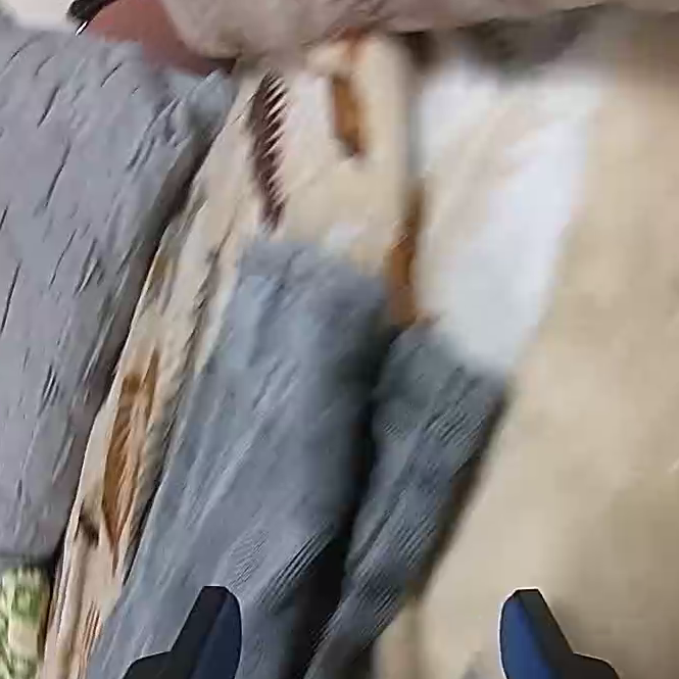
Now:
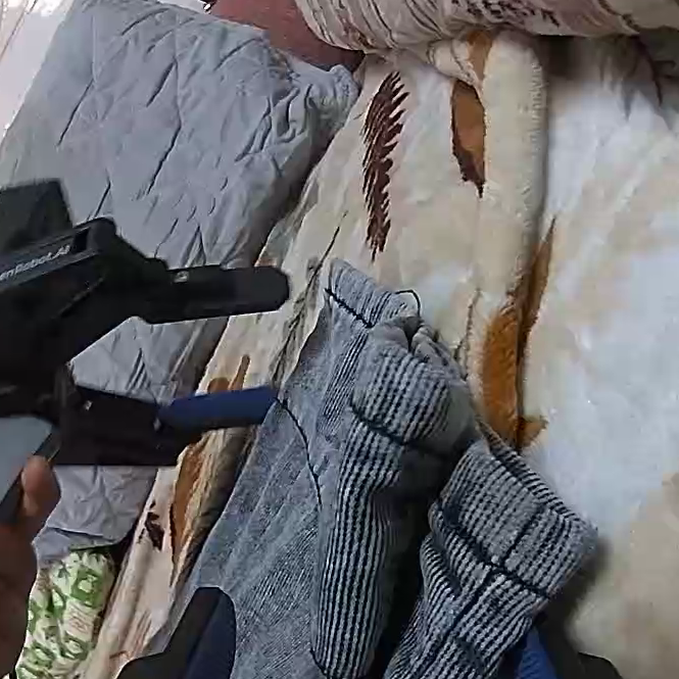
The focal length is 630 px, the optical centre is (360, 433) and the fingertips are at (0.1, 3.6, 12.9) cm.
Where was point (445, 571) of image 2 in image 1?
[394, 426]
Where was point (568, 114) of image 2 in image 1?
[430, 90]
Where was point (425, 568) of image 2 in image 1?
[372, 419]
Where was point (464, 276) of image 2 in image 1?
[359, 226]
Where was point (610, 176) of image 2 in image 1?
[467, 131]
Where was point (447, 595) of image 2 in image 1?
[400, 443]
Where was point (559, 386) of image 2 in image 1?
[446, 286]
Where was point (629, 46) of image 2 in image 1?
[473, 35]
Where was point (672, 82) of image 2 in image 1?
[507, 57]
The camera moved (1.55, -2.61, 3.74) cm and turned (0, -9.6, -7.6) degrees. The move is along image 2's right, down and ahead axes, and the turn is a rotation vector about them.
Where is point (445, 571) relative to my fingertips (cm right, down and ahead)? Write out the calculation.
In image 1: (394, 426)
Lens distortion: small
Without the rotation = (394, 426) rotated by (0, 9.6, 7.6) degrees = (502, 438)
Disparity in y = 438 - 571 = -133 px
Pixels from centre = 438 - 433 = 5 px
Depth = (focal length * move down - pixels from centre * move ahead) / disparity = (630 * (-2.61) - 5 * 3.74) / (-133) = (-1644.3 - 18.7) / (-133) = -1663 / (-133) = 12.5 cm
Right of the camera = (x - centre x) * depth / focal length = (445 - 360) * 12.5 / 630 = 1.7 cm
Down from the camera = (y - centre y) * depth / focal length = (571 - 433) * 12.5 / 630 = 2.7 cm
From the fingertips = (right, down, depth) - fingertips = (1.7, 2.7, 12.5) - (0.1, 3.6, 12.9) = (1.6, -0.9, -0.4) cm
Would the fingertips close on that exact spot? yes
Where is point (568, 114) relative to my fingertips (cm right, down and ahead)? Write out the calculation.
In image 1: (430, 90)
Lens distortion: too large to triangulate
Depth by eye ~ 15.2 cm
Right of the camera ~ 5.8 cm
Down from the camera ~ -8.9 cm
From the fingertips = (right, down, depth) - fingertips = (5.8, -8.9, 15.2) - (0.1, 3.6, 12.9) = (5.7, -12.5, 2.3) cm
Would the fingertips close on that exact spot? no
